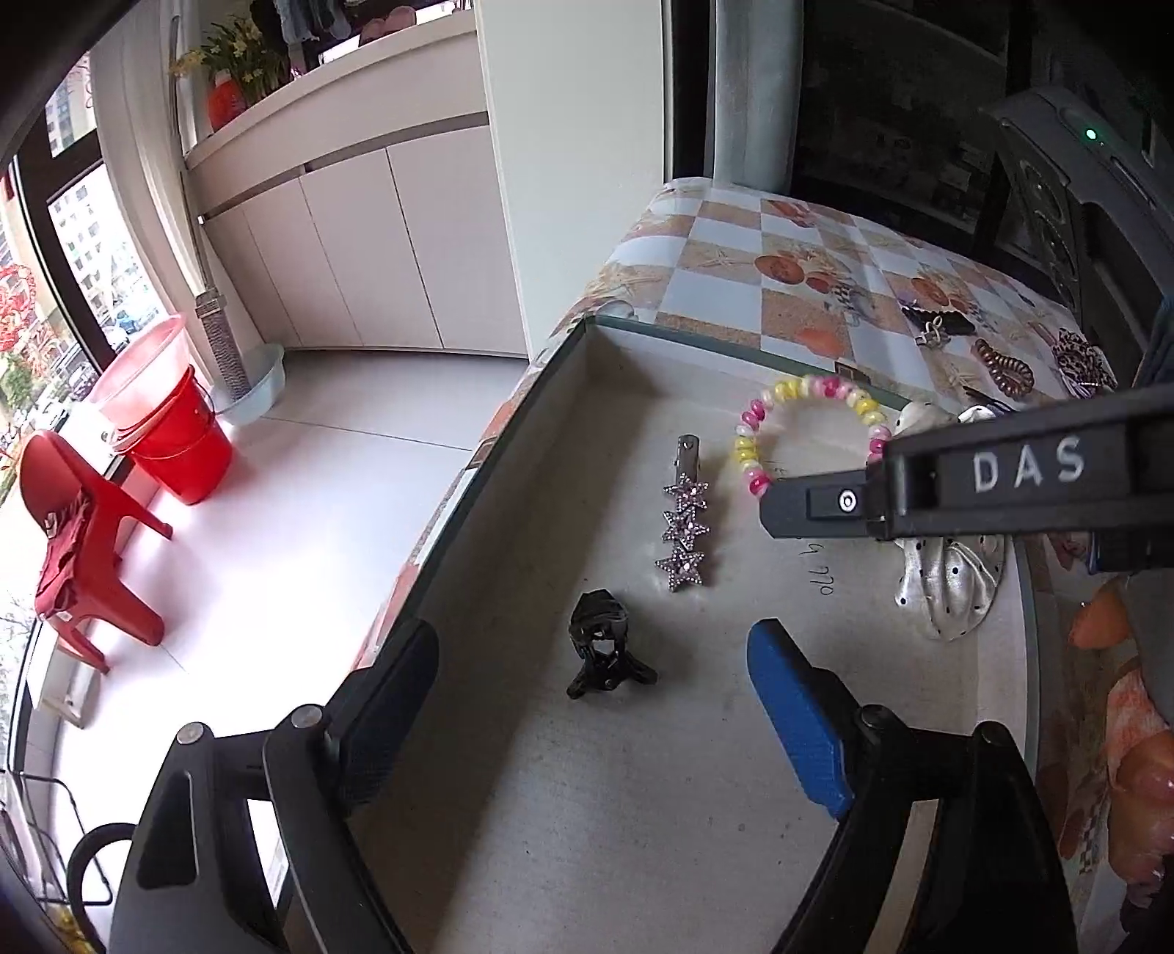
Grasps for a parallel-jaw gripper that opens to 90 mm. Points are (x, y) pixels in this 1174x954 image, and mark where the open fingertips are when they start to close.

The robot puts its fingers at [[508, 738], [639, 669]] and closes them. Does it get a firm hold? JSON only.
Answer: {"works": false, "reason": "slips"}

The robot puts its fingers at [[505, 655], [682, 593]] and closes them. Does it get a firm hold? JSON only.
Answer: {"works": true}

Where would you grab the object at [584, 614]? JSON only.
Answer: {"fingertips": [[536, 650], [663, 625]]}

